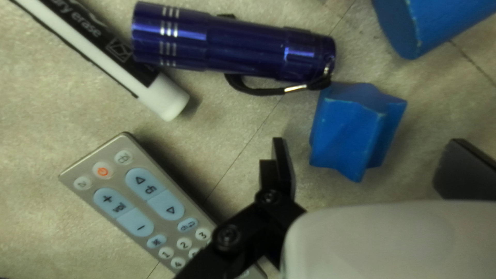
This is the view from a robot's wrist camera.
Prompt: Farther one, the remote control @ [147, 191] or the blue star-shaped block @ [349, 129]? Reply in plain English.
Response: The remote control sits farther back.

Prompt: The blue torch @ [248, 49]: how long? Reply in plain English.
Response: Estimated 8.5 cm.

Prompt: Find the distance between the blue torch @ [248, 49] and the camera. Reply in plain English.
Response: About 11.7 cm.

